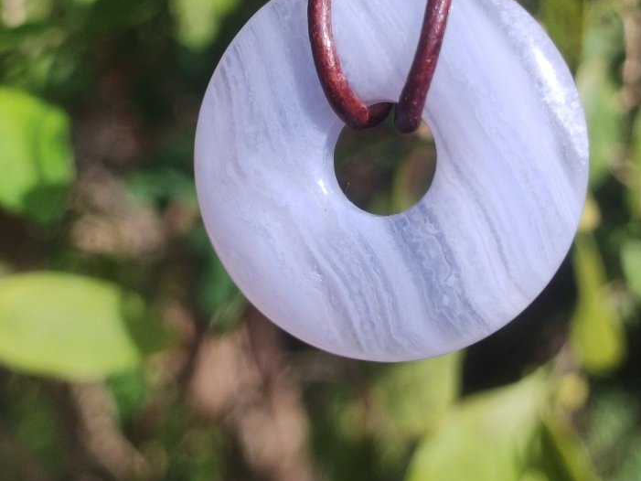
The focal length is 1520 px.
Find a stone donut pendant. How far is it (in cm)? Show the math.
Position in the image: (464, 201)
Edges: (204, 220), (583, 115)
Span in the image = √((583 - 204)² + (220 - 115)²) = 393 px
Actual span ≈ 3.4 cm
Depth = focal length · actual span / span in the image = 1520 · 3.4 / 393 = 13.2 cm
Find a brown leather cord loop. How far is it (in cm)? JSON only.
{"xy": [427, 33], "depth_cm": 12.6}
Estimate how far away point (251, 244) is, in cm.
13.0
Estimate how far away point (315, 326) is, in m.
0.130
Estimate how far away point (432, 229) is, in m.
0.129
